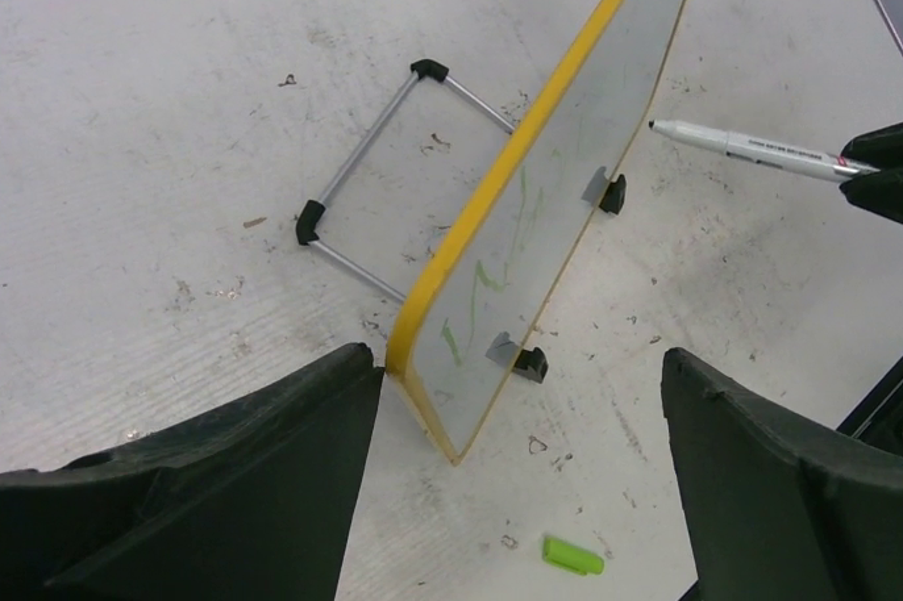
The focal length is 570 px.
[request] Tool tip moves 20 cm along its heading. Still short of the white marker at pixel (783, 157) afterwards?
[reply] no
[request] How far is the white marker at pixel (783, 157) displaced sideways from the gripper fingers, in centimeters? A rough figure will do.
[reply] 10 cm right
